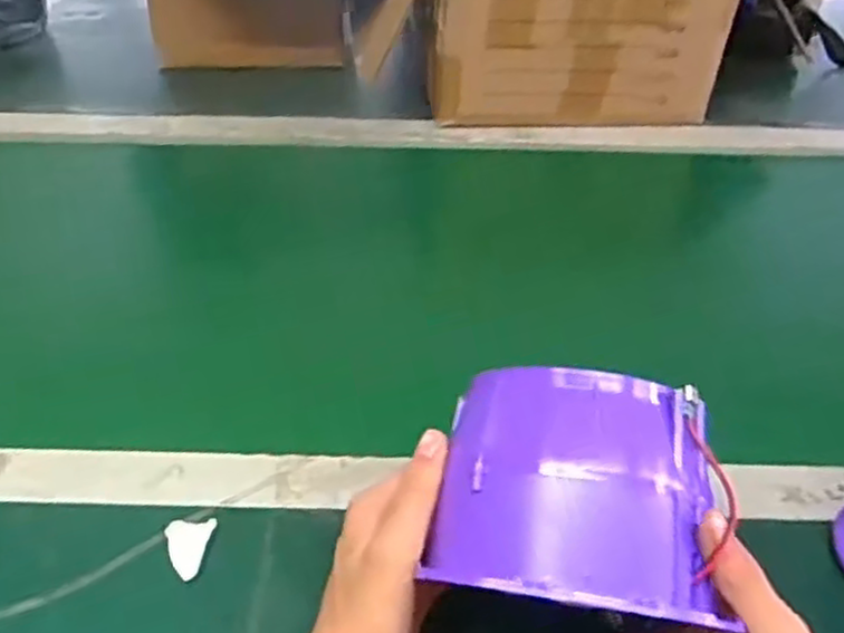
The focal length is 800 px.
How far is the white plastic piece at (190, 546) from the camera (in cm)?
46.1
